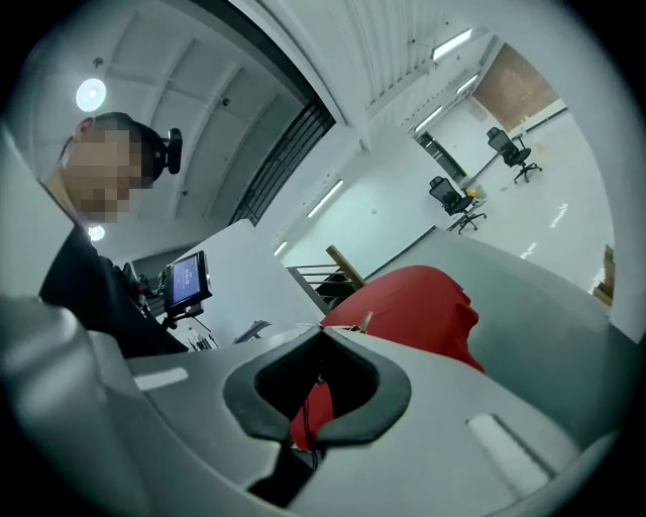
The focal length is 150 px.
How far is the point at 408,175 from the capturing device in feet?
9.618

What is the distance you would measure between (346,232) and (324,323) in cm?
293.8

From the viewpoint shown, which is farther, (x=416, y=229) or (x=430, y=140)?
(x=430, y=140)

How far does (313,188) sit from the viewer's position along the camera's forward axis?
285.4 centimetres

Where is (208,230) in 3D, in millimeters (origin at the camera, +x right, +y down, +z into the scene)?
(-4635, -963, 5248)

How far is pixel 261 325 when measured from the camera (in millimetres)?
1209

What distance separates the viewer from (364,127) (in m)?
2.026

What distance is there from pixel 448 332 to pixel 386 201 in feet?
11.316

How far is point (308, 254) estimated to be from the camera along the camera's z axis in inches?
165.08

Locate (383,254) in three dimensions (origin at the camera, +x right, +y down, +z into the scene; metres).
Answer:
(1.442, 0.005, 3.601)

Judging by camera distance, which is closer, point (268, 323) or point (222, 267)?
point (268, 323)

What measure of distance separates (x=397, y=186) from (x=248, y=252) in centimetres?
326.5

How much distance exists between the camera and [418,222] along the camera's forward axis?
3135mm

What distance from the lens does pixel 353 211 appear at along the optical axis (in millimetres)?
3552

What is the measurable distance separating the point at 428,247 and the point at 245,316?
125.89 inches

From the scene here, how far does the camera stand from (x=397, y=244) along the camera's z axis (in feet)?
11.259

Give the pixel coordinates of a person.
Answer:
(92, 284)

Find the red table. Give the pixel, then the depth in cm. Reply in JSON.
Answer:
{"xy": [424, 304], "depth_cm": 46.3}
